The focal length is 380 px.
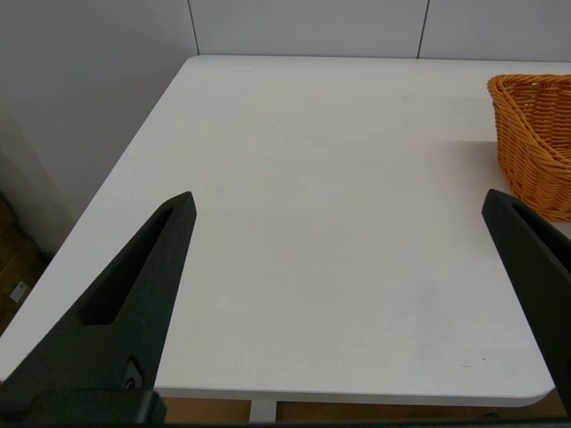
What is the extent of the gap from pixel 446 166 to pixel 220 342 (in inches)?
13.07

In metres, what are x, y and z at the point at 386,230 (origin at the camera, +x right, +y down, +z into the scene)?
(0.103, 0.017, 0.382)

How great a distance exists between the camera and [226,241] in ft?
1.238

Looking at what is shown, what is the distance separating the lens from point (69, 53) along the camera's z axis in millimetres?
710

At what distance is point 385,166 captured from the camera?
45.8cm

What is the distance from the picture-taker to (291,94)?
586 mm

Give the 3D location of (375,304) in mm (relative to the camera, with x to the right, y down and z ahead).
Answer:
(77, 77, 319)

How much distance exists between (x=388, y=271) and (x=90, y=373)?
307 mm

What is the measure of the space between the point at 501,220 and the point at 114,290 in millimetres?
102

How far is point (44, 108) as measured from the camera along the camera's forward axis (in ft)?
2.619

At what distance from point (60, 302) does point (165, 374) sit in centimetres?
11.8

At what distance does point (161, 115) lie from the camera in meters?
0.549

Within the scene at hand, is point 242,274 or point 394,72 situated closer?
point 242,274

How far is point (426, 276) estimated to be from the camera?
1.110 feet

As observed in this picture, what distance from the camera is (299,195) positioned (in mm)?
421

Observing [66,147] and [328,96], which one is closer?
[328,96]

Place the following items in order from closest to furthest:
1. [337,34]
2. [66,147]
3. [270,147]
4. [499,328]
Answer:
[499,328]
[270,147]
[337,34]
[66,147]

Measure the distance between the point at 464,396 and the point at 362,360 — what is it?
76 mm

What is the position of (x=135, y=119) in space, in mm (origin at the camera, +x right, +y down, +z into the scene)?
(-299, -189, 798)

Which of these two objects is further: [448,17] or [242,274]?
[448,17]

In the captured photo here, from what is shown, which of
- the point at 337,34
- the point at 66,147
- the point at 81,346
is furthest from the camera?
the point at 66,147

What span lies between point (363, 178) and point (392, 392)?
0.244 meters

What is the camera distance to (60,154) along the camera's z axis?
881 mm
